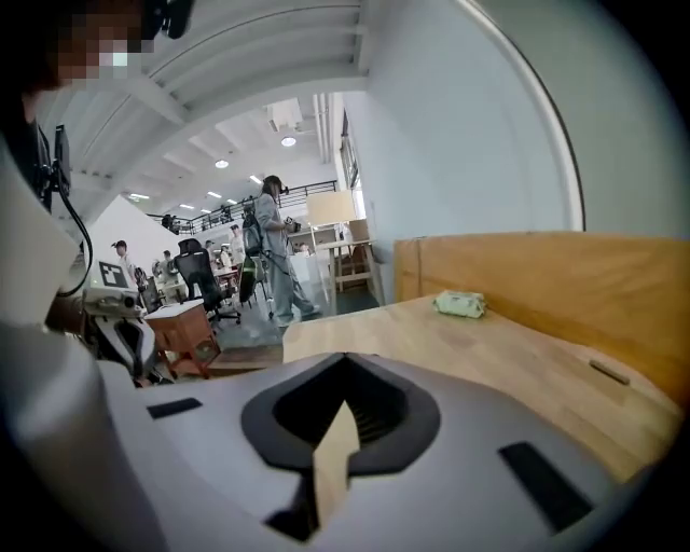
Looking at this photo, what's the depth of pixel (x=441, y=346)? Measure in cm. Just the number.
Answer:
36.1
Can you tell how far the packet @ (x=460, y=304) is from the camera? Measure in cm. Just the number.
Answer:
46.2
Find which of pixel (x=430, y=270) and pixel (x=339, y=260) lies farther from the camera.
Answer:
pixel (x=339, y=260)
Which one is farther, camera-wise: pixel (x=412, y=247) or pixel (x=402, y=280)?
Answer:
pixel (x=402, y=280)
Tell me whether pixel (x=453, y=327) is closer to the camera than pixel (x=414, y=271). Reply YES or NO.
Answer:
YES
